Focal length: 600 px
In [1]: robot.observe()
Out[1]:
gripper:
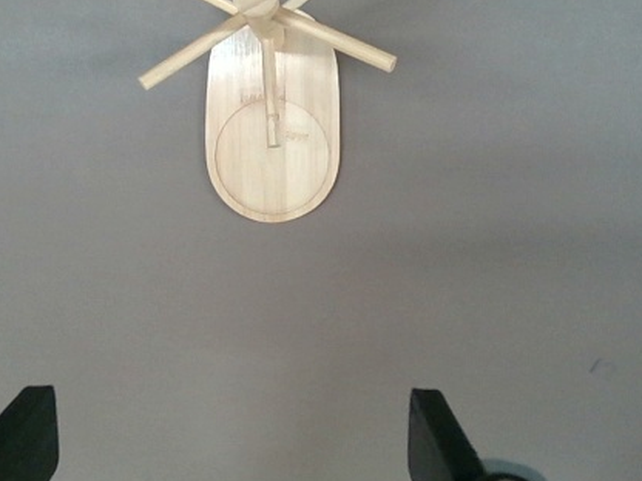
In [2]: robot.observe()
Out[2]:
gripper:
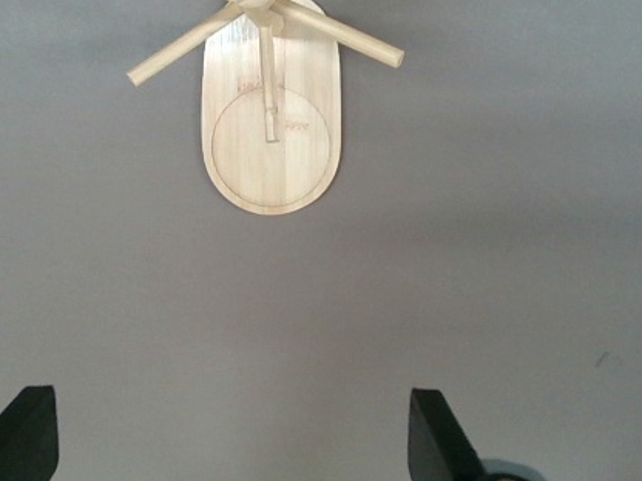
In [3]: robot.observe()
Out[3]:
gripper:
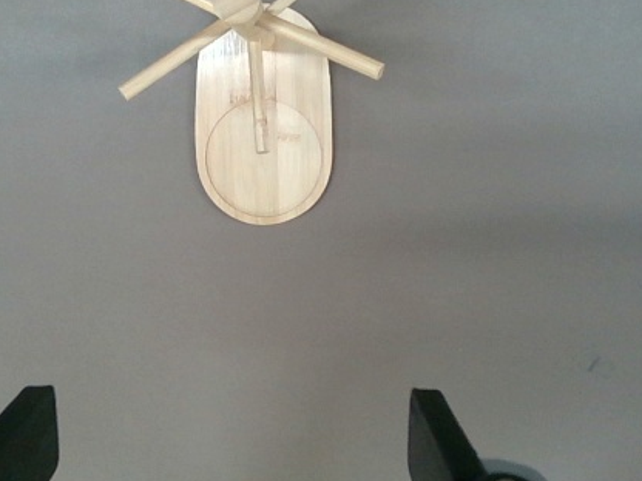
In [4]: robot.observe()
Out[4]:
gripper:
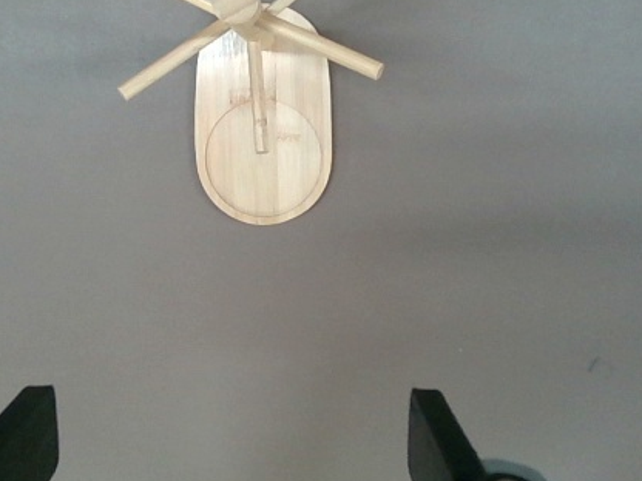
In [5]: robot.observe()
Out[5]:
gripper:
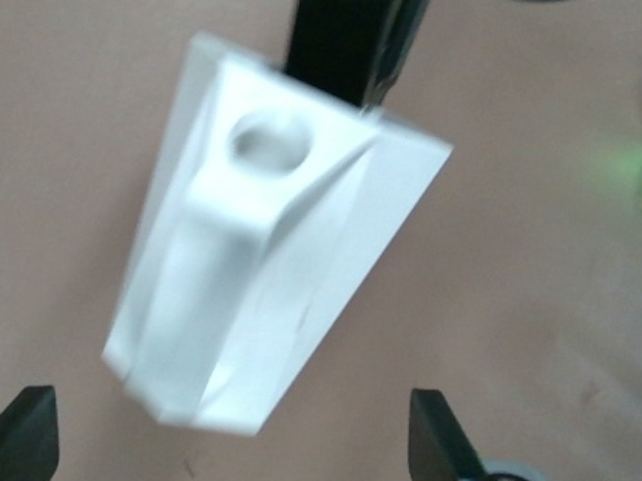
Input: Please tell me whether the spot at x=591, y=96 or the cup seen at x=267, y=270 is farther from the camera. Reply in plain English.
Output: The spot at x=591, y=96 is more distant.
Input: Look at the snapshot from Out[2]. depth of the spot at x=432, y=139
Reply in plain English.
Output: Estimated at 60.7 centimeters.
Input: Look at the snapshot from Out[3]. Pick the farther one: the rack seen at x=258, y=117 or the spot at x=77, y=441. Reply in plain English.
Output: The spot at x=77, y=441 is the more distant one.
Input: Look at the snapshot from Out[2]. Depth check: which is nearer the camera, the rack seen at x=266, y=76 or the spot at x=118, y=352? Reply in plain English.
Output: The rack seen at x=266, y=76 is in front.
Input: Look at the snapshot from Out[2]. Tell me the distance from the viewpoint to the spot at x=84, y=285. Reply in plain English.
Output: Depth: 63.4 centimeters.
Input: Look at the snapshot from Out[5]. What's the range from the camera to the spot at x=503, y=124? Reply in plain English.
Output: Close to 68.6 centimeters.
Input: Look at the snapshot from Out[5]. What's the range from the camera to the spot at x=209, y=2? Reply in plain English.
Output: 57.8 centimeters.
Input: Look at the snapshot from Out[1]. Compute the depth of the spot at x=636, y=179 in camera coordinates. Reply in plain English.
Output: I'd say 64.8 centimeters.
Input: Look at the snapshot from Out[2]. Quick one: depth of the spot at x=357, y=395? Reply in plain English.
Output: It's roughly 68.3 centimeters from the lens.
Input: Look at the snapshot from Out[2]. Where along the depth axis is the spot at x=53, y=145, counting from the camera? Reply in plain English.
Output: Roughly 59.0 centimeters from the viewpoint.
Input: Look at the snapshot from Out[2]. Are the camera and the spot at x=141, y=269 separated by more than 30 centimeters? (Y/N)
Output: Y
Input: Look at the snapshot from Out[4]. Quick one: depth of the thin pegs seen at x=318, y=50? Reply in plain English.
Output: It's about 32.5 centimeters away.
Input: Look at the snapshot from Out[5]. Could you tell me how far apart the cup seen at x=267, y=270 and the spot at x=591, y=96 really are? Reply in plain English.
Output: Around 62.7 centimeters, point to point.
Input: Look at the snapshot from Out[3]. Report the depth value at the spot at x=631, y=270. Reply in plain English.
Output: I'd say 66.2 centimeters.
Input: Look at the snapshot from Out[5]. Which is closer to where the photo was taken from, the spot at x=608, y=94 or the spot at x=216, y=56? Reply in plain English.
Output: The closer one is the spot at x=216, y=56.
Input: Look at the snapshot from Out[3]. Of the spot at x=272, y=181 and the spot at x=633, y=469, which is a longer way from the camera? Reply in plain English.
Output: The farther one is the spot at x=633, y=469.
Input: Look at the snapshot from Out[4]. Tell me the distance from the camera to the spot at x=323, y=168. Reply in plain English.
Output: Looks like 60.8 centimeters.
